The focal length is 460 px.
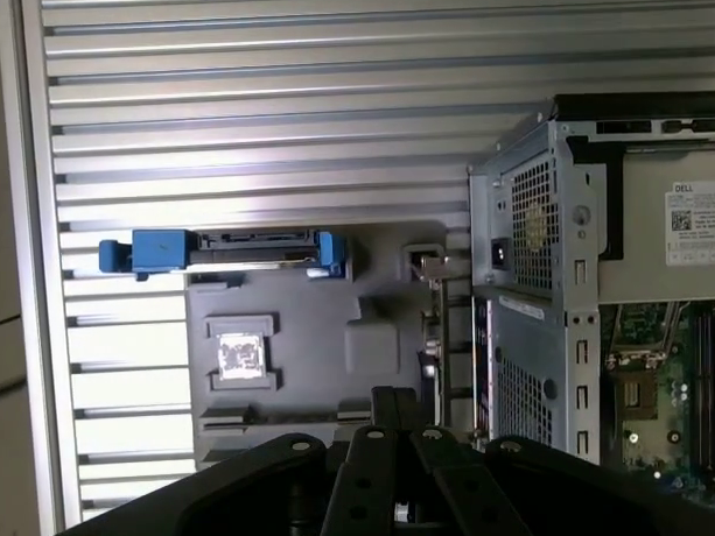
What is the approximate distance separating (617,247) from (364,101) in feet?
0.78

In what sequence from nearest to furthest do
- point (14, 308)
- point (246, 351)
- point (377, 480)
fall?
1. point (377, 480)
2. point (246, 351)
3. point (14, 308)

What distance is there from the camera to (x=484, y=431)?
1.154ft

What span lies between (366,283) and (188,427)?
194 millimetres

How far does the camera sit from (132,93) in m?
0.38

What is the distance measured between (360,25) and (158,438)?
38.5cm

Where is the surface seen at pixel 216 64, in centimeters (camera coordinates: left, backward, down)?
(11.6, -38.0, -16.7)

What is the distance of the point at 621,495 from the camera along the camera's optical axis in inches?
3.45

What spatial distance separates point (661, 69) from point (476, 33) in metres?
0.16

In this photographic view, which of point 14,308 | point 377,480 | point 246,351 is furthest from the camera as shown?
point 14,308

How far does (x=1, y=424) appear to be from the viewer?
116.0 centimetres

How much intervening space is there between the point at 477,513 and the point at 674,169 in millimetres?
225

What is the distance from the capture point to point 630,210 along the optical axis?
230 millimetres

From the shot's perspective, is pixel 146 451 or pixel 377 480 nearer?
pixel 377 480

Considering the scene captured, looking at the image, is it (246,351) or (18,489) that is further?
(18,489)

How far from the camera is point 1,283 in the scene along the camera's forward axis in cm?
115.6

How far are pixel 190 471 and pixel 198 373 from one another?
87 mm

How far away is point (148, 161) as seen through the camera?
15.02 inches

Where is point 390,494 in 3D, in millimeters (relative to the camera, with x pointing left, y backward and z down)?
(-6, -84, 42)

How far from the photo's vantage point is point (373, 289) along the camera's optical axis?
1.241 feet

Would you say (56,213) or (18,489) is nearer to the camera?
(56,213)

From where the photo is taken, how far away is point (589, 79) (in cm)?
38.1

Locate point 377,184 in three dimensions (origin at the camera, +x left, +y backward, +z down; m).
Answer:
(-0.016, -0.383, -0.069)
